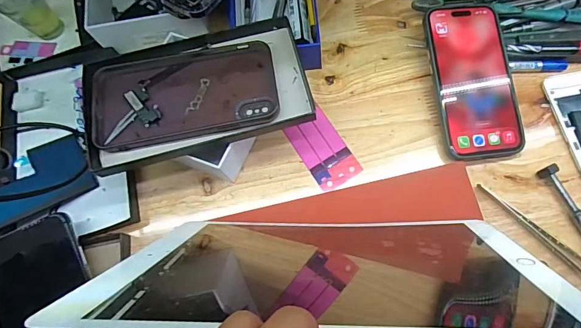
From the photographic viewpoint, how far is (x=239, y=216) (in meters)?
0.338

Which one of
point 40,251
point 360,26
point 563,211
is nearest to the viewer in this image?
point 563,211

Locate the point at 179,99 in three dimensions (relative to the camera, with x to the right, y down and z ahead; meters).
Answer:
(-0.090, -0.054, 0.325)

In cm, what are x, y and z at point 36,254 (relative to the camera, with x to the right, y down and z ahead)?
(-30.8, 10.9, 52.0)

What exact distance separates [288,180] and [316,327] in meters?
0.214

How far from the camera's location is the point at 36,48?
40.7 centimetres

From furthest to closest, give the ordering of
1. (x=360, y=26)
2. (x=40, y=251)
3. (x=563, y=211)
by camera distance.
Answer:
1. (x=40, y=251)
2. (x=360, y=26)
3. (x=563, y=211)

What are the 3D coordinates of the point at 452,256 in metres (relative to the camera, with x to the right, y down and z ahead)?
(0.106, 0.060, 0.237)

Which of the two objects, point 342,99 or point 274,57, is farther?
point 342,99

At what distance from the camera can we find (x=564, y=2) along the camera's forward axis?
344mm

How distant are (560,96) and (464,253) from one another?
0.210 metres

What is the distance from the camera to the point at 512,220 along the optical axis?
0.309 metres

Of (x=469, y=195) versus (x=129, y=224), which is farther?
(x=129, y=224)

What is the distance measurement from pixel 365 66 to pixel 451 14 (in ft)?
0.315

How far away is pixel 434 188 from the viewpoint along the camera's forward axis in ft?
1.046

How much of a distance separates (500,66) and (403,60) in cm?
9.2

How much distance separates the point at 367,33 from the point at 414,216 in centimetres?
19.5

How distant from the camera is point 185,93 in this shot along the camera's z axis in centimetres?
32.9

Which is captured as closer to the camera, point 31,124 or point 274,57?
point 274,57

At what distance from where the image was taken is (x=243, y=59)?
32.8 centimetres

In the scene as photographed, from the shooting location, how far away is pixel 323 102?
0.363 m

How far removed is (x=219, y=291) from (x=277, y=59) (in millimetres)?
196

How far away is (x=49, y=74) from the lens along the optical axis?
0.402 m
